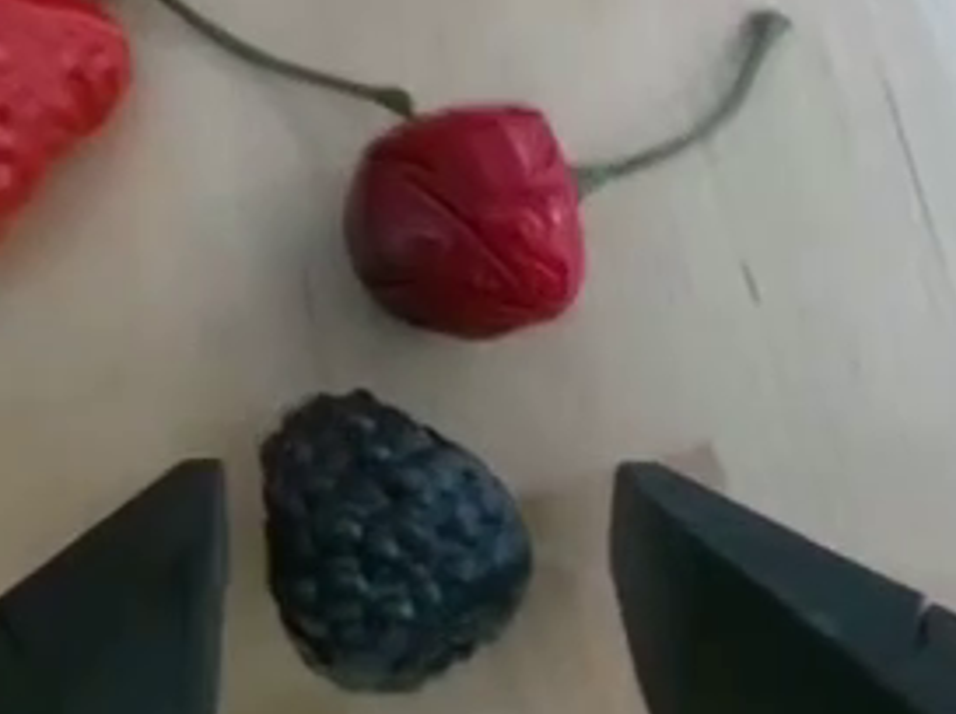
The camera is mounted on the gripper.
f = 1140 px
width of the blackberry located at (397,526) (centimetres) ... 2
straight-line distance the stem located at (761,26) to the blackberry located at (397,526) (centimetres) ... 7
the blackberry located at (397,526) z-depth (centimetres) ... 10
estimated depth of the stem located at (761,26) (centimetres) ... 12
